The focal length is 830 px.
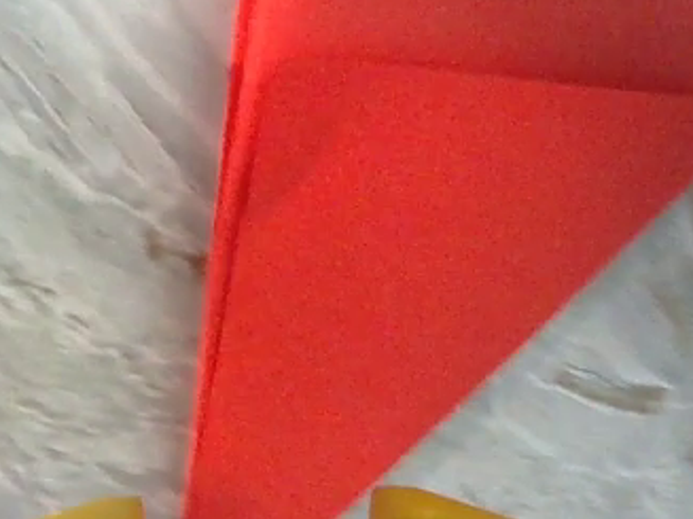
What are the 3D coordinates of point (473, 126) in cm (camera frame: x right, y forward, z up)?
(1.8, 12.0, 1.9)

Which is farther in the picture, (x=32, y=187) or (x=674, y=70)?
(x=674, y=70)

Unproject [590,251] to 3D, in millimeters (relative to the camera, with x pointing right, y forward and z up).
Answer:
(36, 129, 1)

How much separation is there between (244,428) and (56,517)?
4.3 cm

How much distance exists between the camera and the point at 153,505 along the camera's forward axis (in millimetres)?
128

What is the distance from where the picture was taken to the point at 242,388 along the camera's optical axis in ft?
0.396

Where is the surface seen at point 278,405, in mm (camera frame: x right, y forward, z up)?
(-10, 121, -21)

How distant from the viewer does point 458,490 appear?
0.147 m

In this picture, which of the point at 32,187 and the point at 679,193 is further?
the point at 679,193

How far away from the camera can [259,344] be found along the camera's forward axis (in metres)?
0.118

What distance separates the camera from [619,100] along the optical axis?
127 mm

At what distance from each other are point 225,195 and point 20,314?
0.034 metres

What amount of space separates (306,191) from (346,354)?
0.025 metres

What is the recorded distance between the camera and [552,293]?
12.8 cm

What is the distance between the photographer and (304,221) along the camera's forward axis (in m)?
0.115

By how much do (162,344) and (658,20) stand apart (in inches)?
3.51

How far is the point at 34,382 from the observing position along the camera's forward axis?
0.117 m

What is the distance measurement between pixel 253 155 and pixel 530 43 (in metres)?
0.044

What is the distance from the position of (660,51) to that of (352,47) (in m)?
0.049

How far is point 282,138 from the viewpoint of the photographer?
112 millimetres
